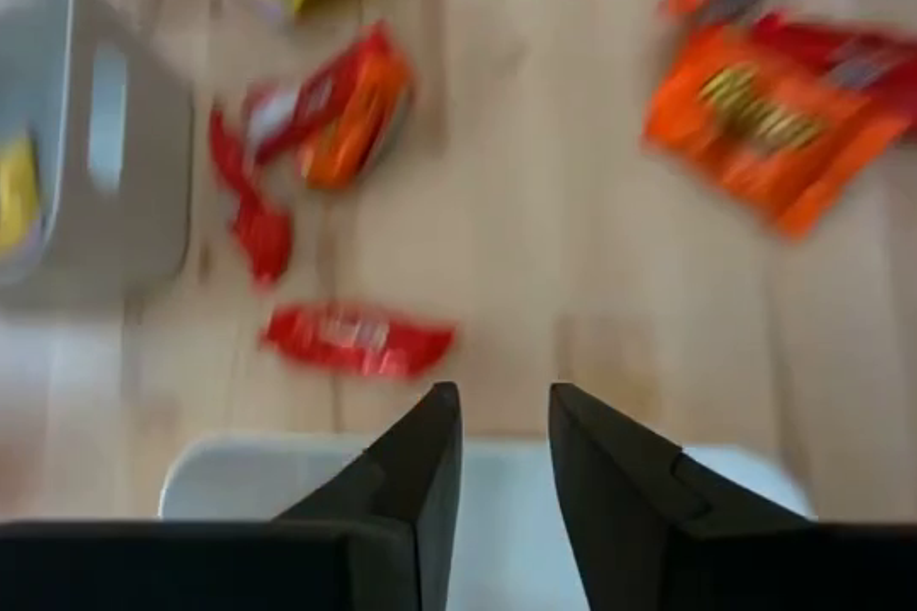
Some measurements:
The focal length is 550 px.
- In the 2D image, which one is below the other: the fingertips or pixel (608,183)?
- the fingertips
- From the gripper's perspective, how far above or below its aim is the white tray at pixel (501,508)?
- down 10.4 centimetres
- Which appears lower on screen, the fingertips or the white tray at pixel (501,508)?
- the white tray at pixel (501,508)
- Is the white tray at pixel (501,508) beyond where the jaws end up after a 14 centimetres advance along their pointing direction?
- no
